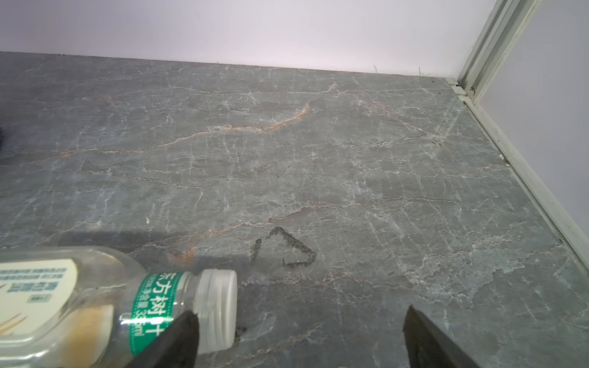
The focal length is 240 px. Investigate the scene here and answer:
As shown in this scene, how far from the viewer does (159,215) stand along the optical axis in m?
0.206

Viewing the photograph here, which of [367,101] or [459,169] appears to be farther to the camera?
[367,101]

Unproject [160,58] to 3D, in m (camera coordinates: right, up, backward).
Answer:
(-0.223, 0.196, -0.413)

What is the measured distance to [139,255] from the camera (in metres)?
0.183

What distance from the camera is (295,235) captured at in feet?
0.641

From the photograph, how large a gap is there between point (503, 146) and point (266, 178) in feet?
0.908

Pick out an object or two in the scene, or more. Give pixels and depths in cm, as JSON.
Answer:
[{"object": "white cap", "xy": [219, 310], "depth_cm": 12.5}]

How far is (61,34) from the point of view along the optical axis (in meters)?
0.394

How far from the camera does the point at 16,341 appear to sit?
100 millimetres

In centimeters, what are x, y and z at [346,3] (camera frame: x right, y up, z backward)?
(7.6, 24.5, -35.1)

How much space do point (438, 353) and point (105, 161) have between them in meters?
0.298

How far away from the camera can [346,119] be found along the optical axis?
0.298 m

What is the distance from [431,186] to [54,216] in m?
0.334

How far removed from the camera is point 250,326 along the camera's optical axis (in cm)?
15.3

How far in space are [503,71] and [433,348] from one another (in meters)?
0.419

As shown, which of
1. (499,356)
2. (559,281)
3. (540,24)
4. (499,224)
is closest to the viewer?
(499,356)

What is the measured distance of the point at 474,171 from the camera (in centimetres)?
24.5

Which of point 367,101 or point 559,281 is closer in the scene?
point 559,281
